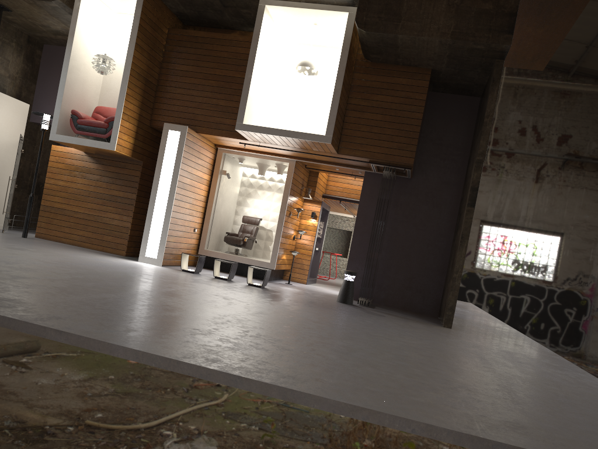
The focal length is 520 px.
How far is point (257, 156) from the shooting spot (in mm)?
12659

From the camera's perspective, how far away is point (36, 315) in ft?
14.4

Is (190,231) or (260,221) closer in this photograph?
(190,231)

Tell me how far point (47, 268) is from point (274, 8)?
22.2 ft

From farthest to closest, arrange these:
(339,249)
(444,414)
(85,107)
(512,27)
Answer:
(339,249) → (85,107) → (512,27) → (444,414)

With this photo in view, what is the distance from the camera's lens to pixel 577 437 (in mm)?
3799

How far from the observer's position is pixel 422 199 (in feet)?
39.1

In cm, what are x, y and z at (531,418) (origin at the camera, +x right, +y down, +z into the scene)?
(184, 133, 410)

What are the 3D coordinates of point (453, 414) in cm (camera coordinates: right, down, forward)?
(113, 120, 377)

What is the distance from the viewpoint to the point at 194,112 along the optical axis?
1168 centimetres

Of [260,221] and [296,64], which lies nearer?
[296,64]

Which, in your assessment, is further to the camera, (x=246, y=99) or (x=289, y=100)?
(x=289, y=100)

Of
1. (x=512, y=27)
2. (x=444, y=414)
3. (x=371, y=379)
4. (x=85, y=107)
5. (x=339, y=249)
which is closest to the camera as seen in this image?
(x=444, y=414)

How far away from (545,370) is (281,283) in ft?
23.2

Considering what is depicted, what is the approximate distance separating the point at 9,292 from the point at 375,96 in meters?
8.11

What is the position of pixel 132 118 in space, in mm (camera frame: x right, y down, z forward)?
(-3598, -2842, 11200)

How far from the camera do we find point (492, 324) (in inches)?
495

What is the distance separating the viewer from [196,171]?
1201 cm

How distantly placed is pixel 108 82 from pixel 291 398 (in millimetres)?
10867

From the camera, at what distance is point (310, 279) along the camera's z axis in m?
14.6

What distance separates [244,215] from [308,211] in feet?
5.97

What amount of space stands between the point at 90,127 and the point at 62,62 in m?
4.19

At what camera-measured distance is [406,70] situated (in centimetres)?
1071
